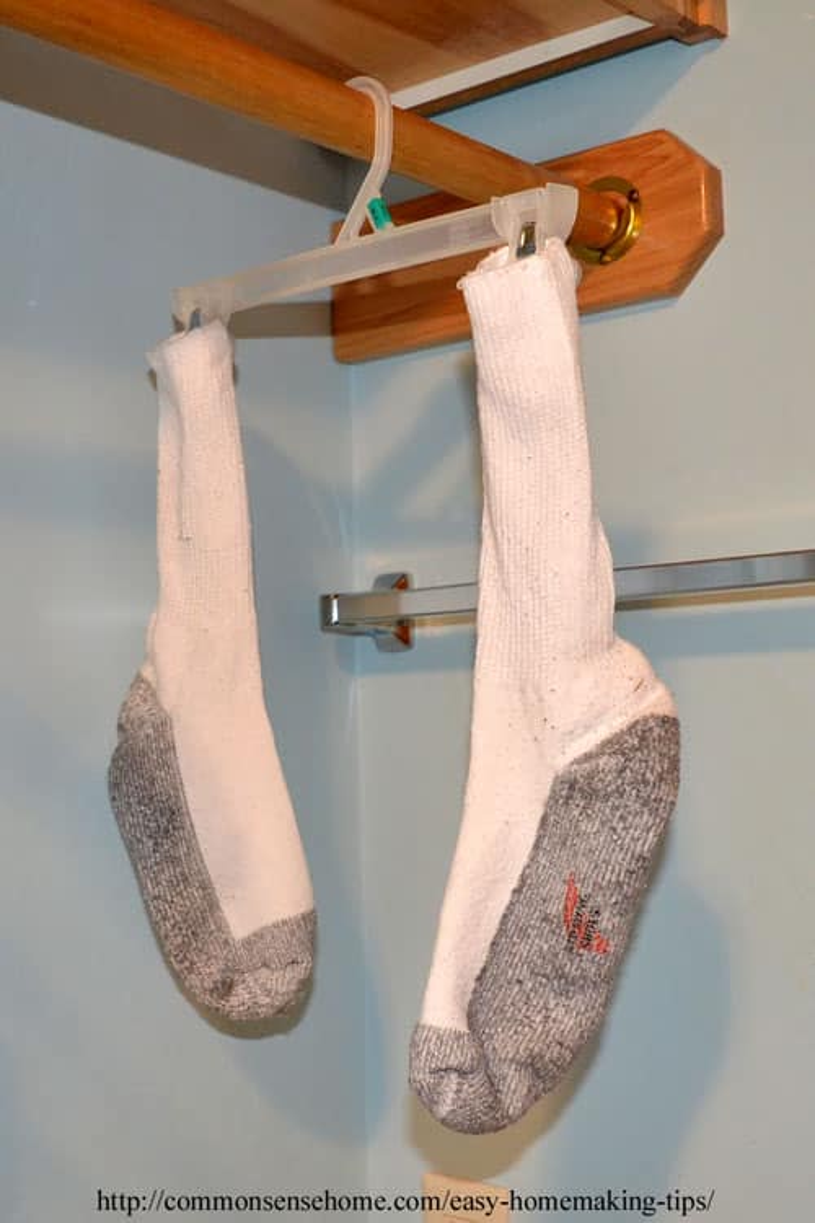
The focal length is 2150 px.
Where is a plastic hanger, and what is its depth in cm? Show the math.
Location: (385, 240)
Endpoints: (173, 299), (574, 188)
Apparent span = √((574 - 173)² + (299 - 188)²) = 416 px
True span ≈ 22.3 cm
Distance = focal length · true span / apparent span = 2150 · 22.3 / 416 = 115.3 cm
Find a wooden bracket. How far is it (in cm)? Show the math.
Location: (600, 287)
Endpoints: (333, 330), (721, 186)
Apparent span = √((721 - 333)² + (330 - 186)²) = 414 px
True span ≈ 26.4 cm
Distance = focal length · true span / apparent span = 2150 · 26.4 / 414 = 137.1 cm
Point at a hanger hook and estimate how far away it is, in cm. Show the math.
Location: (377, 162)
Endpoints: (357, 237), (380, 80)
Apparent span = √((380 - 357)² + (237 - 80)²) = 159 px
True span ≈ 8.6 cm
Distance = focal length · true span / apparent span = 2150 · 8.6 / 159 = 116.3 cm
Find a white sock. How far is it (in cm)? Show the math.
Location: (522, 644)
Endpoints: (476, 1127), (561, 247)
Apparent span = √((561 - 476)² + (1127 - 247)²) = 884 px
True span ≈ 45.9 cm
Distance = focal length · true span / apparent span = 2150 · 45.9 / 884 = 111.6 cm
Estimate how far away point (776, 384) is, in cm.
132.0
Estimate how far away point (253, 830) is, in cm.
125.6
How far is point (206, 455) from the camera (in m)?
1.244
